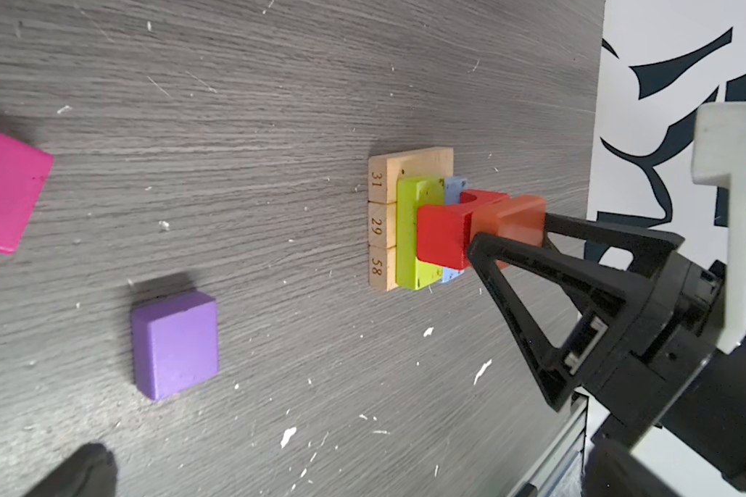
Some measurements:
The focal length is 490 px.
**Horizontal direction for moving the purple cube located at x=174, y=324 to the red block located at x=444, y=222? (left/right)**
right

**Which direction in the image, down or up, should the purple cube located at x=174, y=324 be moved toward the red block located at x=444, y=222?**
up

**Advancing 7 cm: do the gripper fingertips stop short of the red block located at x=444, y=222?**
yep

